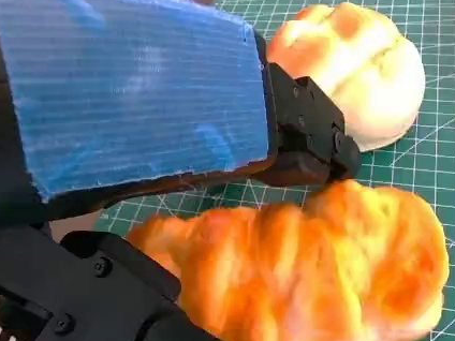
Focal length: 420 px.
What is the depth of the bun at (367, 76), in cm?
19.1
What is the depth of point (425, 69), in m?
0.226
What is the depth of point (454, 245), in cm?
16.9
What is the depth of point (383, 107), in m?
0.179
